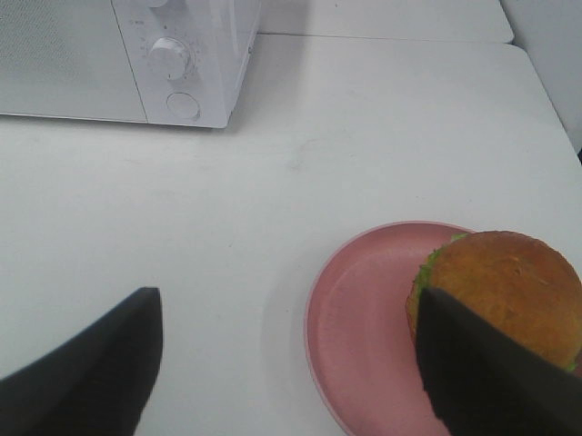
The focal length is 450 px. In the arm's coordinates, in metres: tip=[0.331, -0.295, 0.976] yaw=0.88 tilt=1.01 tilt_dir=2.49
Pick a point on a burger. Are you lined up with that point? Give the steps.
Burger: at (505, 294)
Where the gripper would land if lowered vertically: below the picture
Error right in the picture ≈ 0.133 m
Error up in the picture ≈ 0.081 m
Picture right, in the arm's axes = (cos(yaw), sin(yaw)) = (cos(0.88), sin(0.88)) = (0.637, 0.771)
Picture up, in the arm's axes = (-sin(yaw), cos(yaw)) = (-0.771, 0.637)
Move = error right × picture right + error up × picture up = 0.133 × (0.637, 0.771) + 0.081 × (-0.771, 0.637) = (0.022, 0.154) m
New position = tip + move = (0.331, -0.295) + (0.022, 0.154) = (0.353, -0.141) m
Distance to move = √(0.022² + 0.154²) = 0.156 m
Lined up (within 0.02 m)? 0.156 ≥ 0.02, so no
